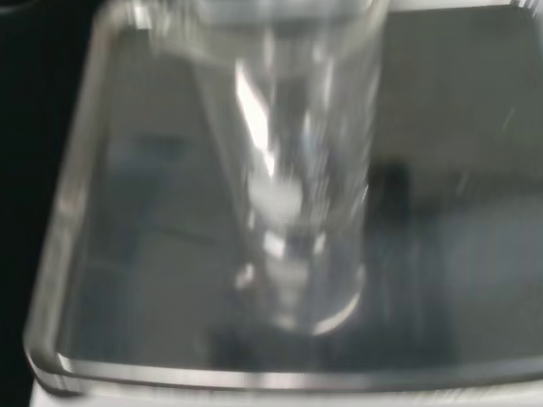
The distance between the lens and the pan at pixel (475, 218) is 19.8 centimetres.
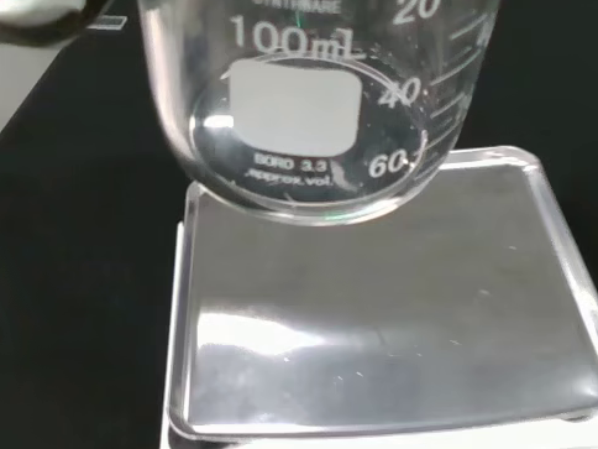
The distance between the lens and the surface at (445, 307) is 34.0 centimetres.
